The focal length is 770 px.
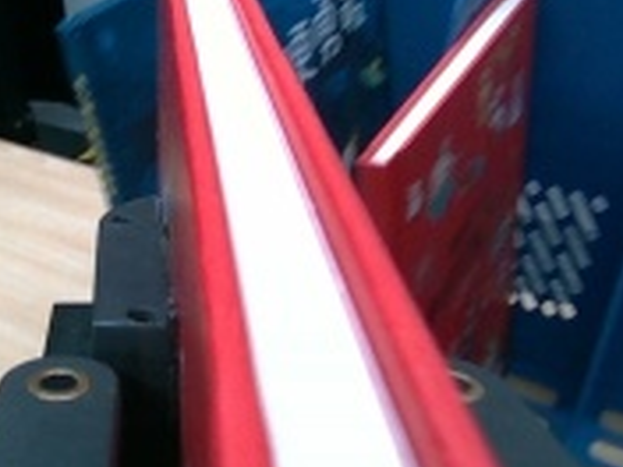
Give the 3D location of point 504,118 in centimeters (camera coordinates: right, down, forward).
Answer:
(8.4, -5.2, 37.3)

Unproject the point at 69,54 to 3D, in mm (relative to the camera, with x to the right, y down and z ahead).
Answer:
(-79, -59, 241)

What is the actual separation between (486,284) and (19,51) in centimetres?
154.2

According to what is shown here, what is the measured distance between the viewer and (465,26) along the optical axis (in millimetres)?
337

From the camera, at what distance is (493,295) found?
1.420ft

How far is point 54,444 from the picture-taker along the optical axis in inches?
2.30

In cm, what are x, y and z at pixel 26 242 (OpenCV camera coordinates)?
(-23.7, 0.8, 61.3)

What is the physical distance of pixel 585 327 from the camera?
1.584 ft

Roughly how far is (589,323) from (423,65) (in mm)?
176

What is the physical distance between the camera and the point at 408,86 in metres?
0.444

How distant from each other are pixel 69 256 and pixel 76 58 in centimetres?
38.7

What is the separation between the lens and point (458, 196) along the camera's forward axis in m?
0.329

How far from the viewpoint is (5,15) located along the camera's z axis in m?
1.610

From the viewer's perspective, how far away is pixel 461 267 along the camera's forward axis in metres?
0.360

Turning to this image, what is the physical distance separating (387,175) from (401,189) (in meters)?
0.015

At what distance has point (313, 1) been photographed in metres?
0.361

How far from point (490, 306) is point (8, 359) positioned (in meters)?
0.314
